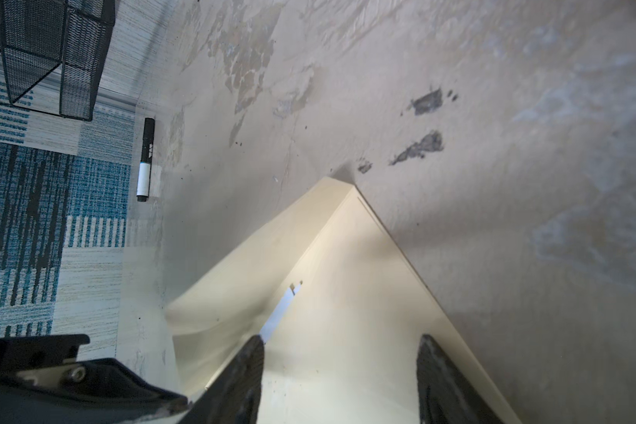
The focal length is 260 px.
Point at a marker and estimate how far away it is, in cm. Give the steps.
Position in the image: (149, 129)
Edges: (142, 201), (149, 118)
Size in the image = sqrt((149 - 142)^2 + (201 - 118)^2) = 83 px
Actual size ≈ 14.8 cm
Distance from the camera = focal length * actual size / size in the image = 260 * 14.8 / 83 = 46.4 cm
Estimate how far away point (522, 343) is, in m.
0.080
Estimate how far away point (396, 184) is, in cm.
11.6
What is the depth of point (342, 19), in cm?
15.1
